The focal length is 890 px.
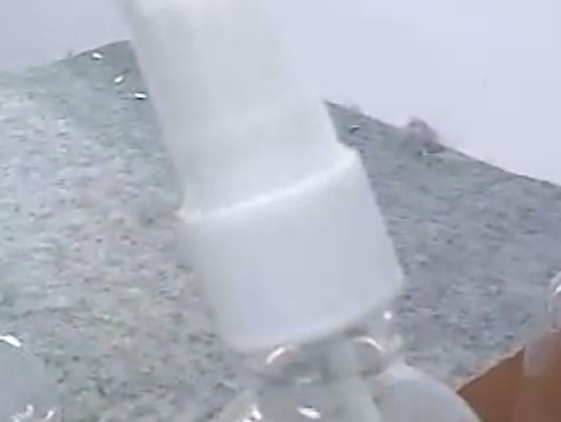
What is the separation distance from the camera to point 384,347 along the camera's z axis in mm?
113

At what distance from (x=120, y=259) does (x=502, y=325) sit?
19.0 centimetres

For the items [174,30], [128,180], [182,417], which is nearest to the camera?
[174,30]

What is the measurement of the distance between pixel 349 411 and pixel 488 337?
11.80 inches

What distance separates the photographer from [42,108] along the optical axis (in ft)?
2.109

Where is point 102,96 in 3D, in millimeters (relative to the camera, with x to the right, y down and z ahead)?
(-125, -80, 668)

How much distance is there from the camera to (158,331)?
0.400m

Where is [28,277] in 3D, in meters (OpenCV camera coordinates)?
(-0.118, 0.032, 0.439)

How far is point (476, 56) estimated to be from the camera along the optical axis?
0.579m

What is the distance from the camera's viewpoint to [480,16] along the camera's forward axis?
570 mm

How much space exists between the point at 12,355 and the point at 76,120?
268 mm

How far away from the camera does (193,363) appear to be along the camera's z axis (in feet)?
1.240

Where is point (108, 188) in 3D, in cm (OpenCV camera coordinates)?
(-9.7, -1.2, 53.1)

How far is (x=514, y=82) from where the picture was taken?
561mm

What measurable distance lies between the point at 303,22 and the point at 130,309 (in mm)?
344

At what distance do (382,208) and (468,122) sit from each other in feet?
0.382

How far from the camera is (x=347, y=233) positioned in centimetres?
10.5

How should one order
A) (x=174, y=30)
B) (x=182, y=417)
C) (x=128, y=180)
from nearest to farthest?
1. (x=174, y=30)
2. (x=182, y=417)
3. (x=128, y=180)

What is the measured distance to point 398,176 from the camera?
0.558 m

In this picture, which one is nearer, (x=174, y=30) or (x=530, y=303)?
(x=174, y=30)

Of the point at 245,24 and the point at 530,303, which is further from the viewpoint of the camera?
the point at 530,303

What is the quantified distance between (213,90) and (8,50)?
1.026 meters
